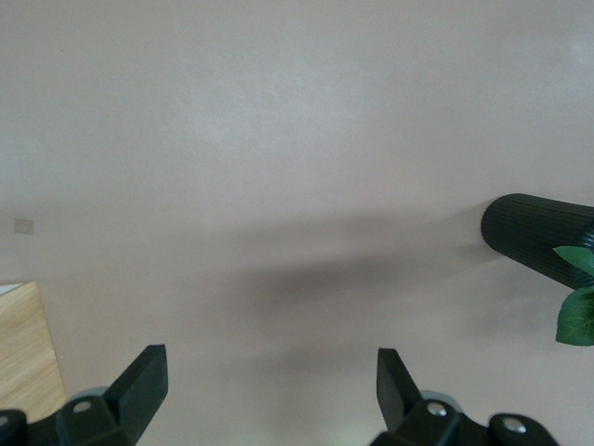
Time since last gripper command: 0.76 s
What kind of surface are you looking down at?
A plain, pale, smooth surface

Ranking pixel column 484, row 205 and pixel column 485, row 432 by distance from the camera, which comes out farther?
Pixel column 484, row 205

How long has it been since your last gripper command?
It has been 0.76 s since my last gripper command.

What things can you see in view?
I can see a black ribbed vase-like object with green leaves, part of a light wooden object, and my two black gripper fingers.

Distance of pixel column 211, row 32 from the lens?
48.8 centimeters

So how far away from us is the table at column 269, row 357 in this picture?
58.3 centimeters

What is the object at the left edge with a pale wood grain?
It is part of a light wooden object, such as a box or block, that is cut off by the edge of my view.

distance camera pixel column 324, row 211
53.7 centimeters

